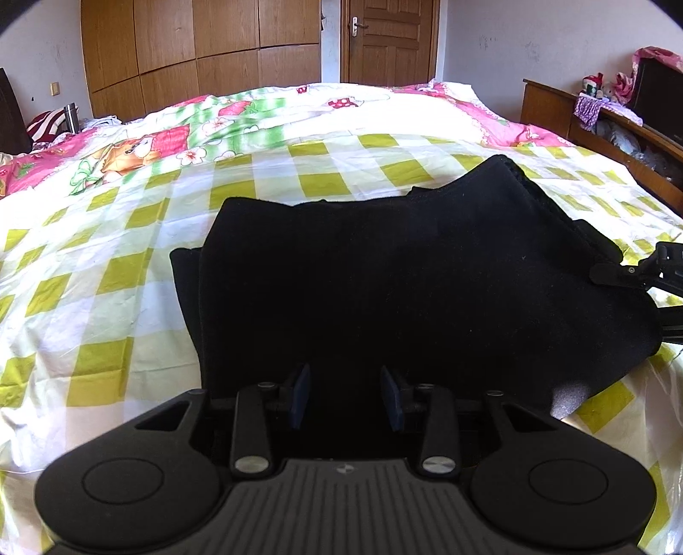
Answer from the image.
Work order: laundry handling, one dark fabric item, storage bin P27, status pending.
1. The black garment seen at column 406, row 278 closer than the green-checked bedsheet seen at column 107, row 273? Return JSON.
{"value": true}
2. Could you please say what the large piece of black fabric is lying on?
The black fabric is lying on a checked cover spread over the bed.
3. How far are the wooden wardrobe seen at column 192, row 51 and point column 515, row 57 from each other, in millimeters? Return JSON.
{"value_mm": 2181}
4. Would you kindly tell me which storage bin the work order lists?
Bin P27
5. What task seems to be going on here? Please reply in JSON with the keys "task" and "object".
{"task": "folding or arranging fabric", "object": "black cloth item"}
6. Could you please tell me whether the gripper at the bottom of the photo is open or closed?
The gripper is open, with a gap between its two fingers.
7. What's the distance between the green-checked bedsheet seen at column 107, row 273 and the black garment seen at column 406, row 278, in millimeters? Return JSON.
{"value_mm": 269}
